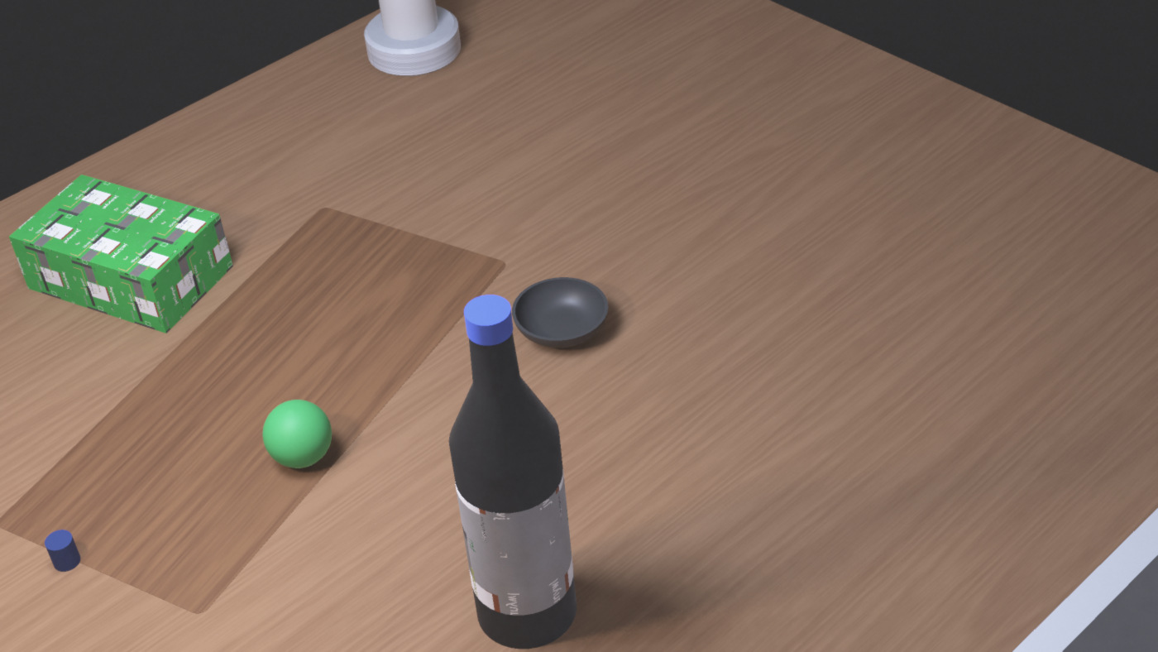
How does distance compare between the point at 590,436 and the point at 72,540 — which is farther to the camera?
the point at 590,436

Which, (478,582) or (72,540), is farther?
(72,540)

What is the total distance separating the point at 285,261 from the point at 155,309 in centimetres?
14.2

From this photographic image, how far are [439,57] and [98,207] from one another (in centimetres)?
43.3

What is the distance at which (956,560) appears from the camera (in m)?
1.256

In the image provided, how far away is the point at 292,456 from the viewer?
4.398ft

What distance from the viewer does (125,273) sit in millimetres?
1481

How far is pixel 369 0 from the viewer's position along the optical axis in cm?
339.7

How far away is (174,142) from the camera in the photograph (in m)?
1.746

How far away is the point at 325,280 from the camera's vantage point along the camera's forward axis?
5.106 feet

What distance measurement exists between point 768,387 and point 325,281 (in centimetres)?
43.9

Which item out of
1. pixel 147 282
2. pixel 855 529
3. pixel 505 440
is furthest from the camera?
pixel 147 282

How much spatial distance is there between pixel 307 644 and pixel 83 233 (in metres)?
0.508

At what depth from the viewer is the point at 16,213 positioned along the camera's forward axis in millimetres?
1668

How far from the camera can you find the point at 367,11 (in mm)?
3365

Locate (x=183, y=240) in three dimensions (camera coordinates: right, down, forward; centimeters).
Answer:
(-36.4, -7.9, 151.0)

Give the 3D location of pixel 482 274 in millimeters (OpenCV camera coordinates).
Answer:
(-91, -49, 1549)
